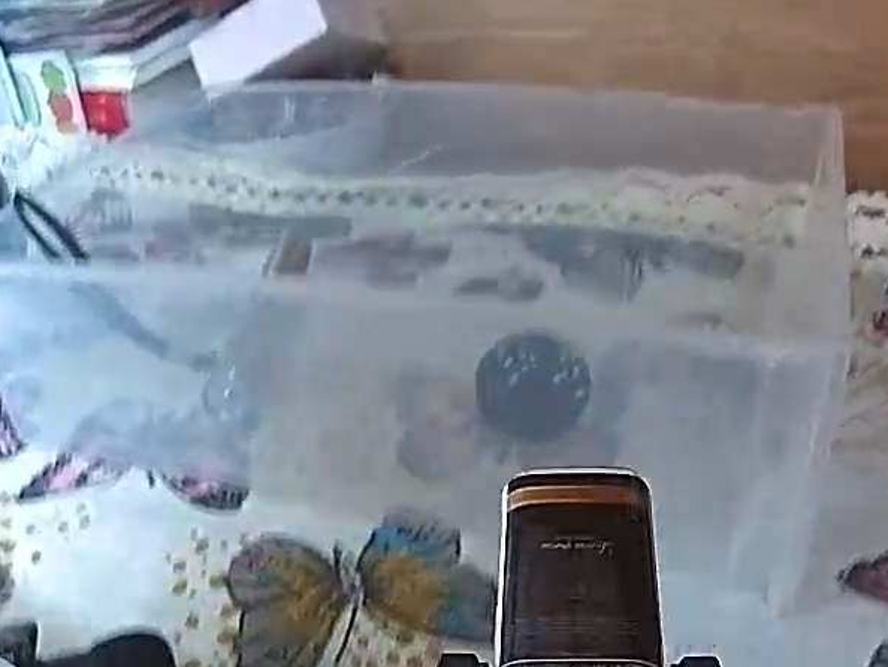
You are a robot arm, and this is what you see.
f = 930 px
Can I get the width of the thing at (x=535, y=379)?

roughly 2.6 centimeters

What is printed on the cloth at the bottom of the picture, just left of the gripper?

It is a butterfly with yellow, blue and grey wings.

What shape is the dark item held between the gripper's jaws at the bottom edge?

It looks like a rectangle with rounded corners.

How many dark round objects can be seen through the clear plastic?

There is one dark round object.

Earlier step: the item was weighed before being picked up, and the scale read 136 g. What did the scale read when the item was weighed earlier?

The scale read 136 g.

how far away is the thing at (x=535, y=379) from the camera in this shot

roughly 19.8 centimeters

